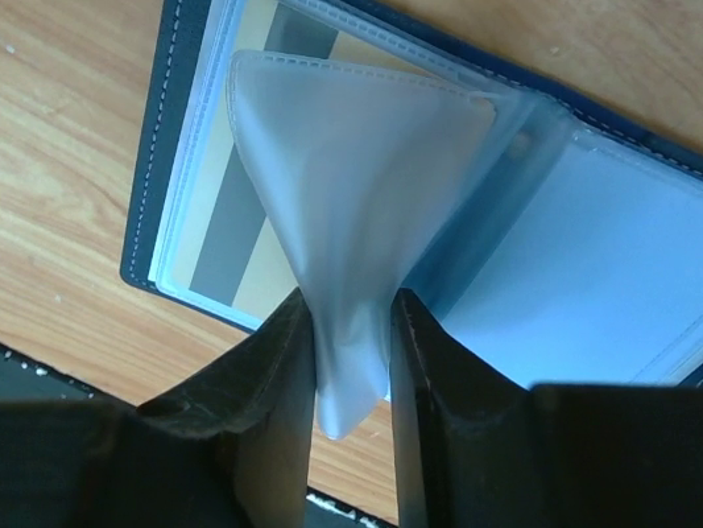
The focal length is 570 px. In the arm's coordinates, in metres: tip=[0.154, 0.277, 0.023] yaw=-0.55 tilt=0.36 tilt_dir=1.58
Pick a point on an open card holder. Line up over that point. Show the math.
Open card holder: pixel (148, 182)
Spot straight below the gripper: (337, 277)
Offset right in the image ≈ -0.050 m
Offset up in the image ≈ 0.027 m
Image right, in the arm's axes = (cos(yaw), sin(yaw)) = (cos(-0.55), sin(-0.55)) = (0.853, -0.523)
Image up, in the arm's axes = (-sin(yaw), cos(yaw)) = (0.523, 0.853)
Move = offset right · image right + offset up · image up = -0.050 · (0.853, -0.523) + 0.027 · (0.523, 0.853) = (-0.029, 0.049) m
Target = tip + move = (0.154, 0.277) + (-0.029, 0.049) = (0.125, 0.326) m
Distance to move = √((-0.029)² + 0.049²) = 0.057 m
Already lined up (within 0.02 m)? 0.057 ≥ 0.02, so no
